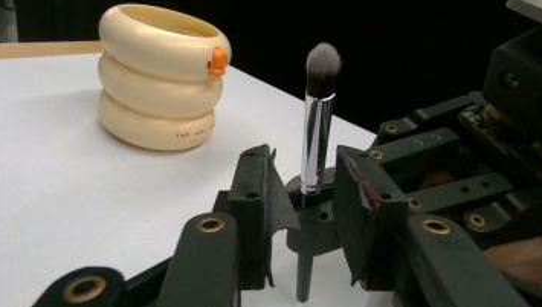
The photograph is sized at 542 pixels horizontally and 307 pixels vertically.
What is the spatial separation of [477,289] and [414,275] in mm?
15

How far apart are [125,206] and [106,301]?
0.18 meters

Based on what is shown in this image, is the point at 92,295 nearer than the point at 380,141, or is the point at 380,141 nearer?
the point at 92,295

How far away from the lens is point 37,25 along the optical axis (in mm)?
1535

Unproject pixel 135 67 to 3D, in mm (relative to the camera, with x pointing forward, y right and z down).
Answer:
(243, -99, -62)

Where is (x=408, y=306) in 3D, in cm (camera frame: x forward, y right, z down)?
(6.9, 2.9, 3.2)

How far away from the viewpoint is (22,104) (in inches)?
11.24

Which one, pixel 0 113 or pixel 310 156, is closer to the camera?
pixel 310 156

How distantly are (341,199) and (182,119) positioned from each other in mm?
200

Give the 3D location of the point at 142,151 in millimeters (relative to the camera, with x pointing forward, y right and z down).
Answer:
(278, -108, -1)

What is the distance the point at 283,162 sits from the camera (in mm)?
333

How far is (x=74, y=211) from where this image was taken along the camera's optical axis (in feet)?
0.67

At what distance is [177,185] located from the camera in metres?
0.26

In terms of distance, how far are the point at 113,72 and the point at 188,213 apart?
0.12 meters

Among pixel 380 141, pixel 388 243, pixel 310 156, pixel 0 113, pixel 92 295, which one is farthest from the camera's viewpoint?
pixel 0 113

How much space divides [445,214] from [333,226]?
0.04 metres

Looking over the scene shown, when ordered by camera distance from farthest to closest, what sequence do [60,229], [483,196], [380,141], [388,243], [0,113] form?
[0,113], [60,229], [380,141], [483,196], [388,243]

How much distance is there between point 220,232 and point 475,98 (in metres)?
0.17

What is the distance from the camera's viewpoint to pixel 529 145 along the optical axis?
0.475 ft

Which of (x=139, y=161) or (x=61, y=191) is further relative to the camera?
(x=139, y=161)

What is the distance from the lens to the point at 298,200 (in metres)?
0.13

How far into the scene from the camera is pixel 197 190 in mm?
258

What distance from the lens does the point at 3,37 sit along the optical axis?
4.680 ft
